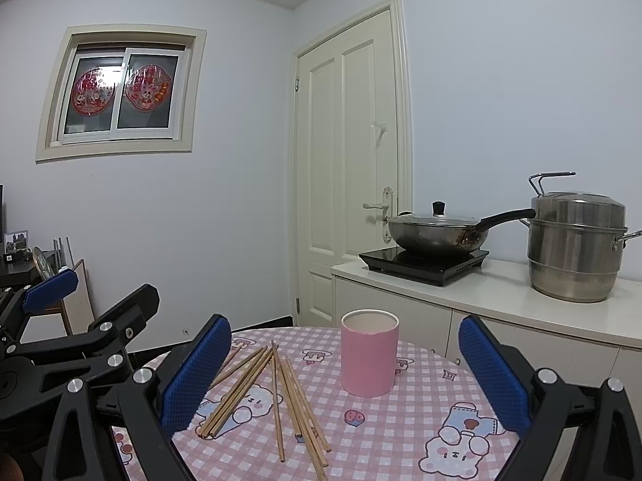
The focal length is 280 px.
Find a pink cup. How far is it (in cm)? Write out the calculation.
Pixel: (369, 352)
Edges: (340, 353), (397, 353)
Size in pixels = 397 - 340 = 57 px
Physical size ~ 7.6 cm
Distance = focal length * physical size / size in pixels = 280 * 7.6 / 57 = 37.3 cm
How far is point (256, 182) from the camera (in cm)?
173.7
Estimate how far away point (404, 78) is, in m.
1.12
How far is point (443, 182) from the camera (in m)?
1.06
